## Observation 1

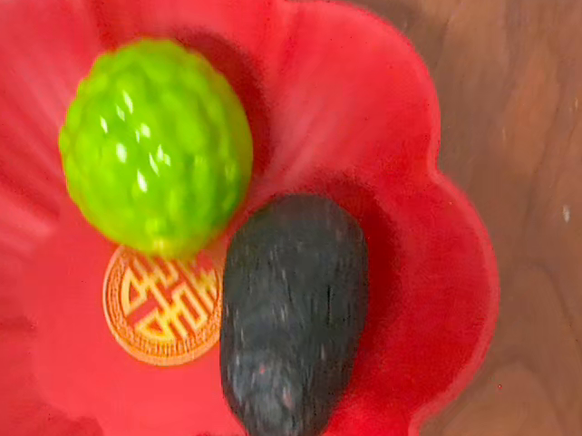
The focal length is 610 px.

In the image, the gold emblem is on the left.
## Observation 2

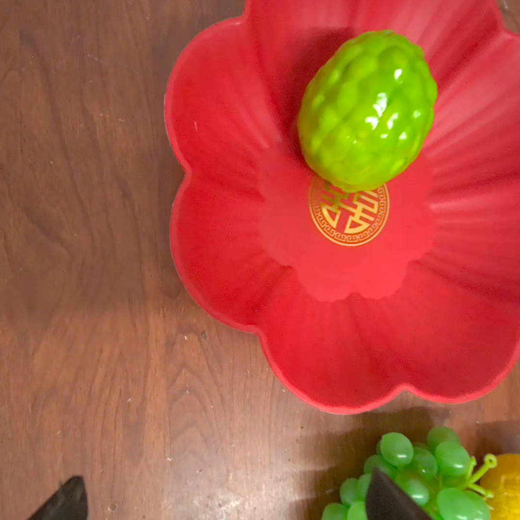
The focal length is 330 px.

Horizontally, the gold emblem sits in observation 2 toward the right.
